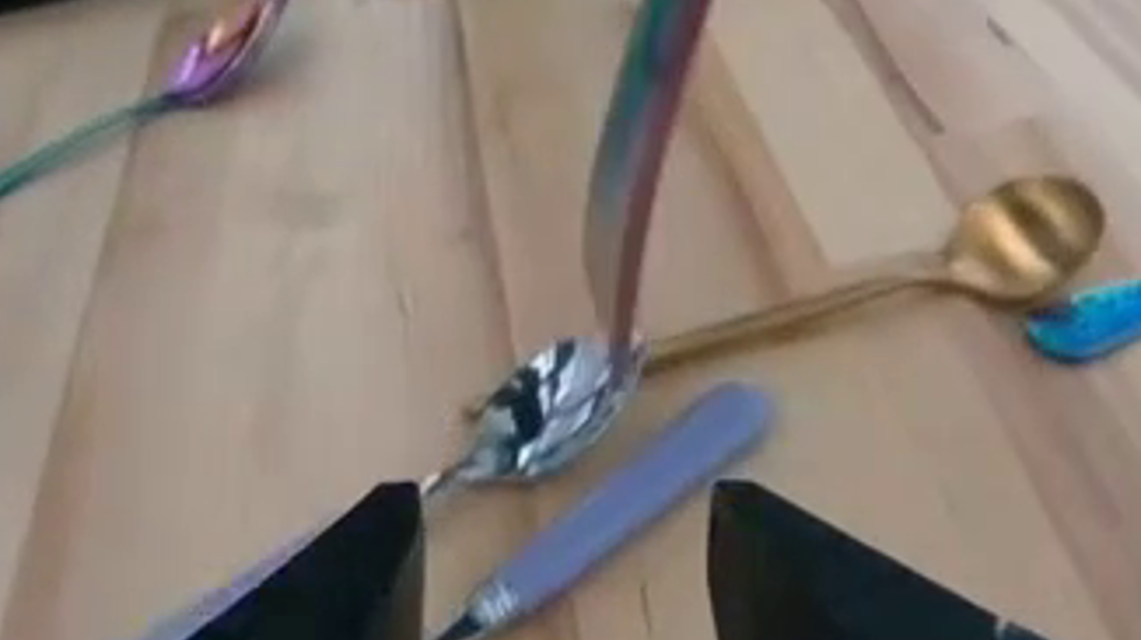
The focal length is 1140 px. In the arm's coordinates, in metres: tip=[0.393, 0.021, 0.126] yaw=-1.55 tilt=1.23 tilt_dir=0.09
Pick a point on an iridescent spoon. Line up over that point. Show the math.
Iridescent spoon: pixel (222, 54)
Going straight down, the gripper lands: below the picture
Error right in the picture ≈ -0.137 m
Error up in the picture ≈ 0.355 m
Picture right, in the arm's axes = (cos(yaw), sin(yaw)) = (cos(-1.55), sin(-1.55)) = (0.021, -1.000)
Picture up, in the arm's axes = (-sin(yaw), cos(yaw)) = (1.000, 0.021)
Move = error right * picture right + error up * picture up = -0.137 * (0.021, -1.000) + 0.355 * (1.000, 0.021) = (0.352, 0.144) m
Goal = tip + move = (0.393, 0.021) + (0.352, 0.144) = (0.745, 0.165) m
Distance to move = sqrt(0.352^2 + 0.144^2) = 0.380 m
Lined up before the move (within 0.02 m)? 0.380 >= 0.02, so no
